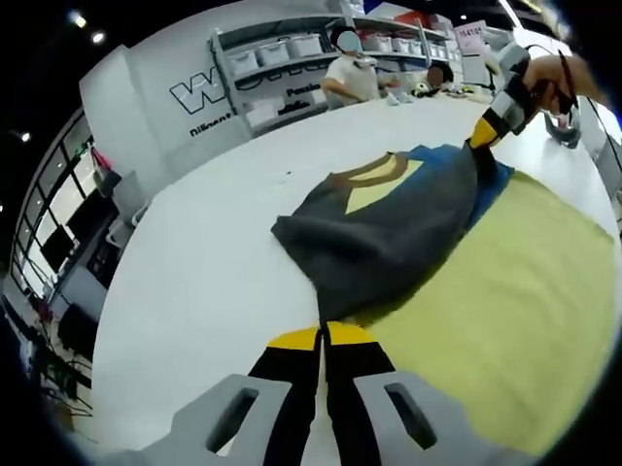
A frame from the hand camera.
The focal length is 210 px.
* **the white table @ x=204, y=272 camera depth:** 8.8 inches.
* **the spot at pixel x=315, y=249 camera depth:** 7.2 inches.
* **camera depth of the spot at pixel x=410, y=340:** 4.4 inches.
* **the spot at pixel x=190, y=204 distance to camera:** 16.9 inches.
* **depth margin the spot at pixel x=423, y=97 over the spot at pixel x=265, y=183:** 19.9 inches.
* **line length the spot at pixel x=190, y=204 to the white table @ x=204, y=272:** 11.5 inches.
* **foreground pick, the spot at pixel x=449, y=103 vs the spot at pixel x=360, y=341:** The spot at pixel x=360, y=341.
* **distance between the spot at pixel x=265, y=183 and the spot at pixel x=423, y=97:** 43.7 inches.
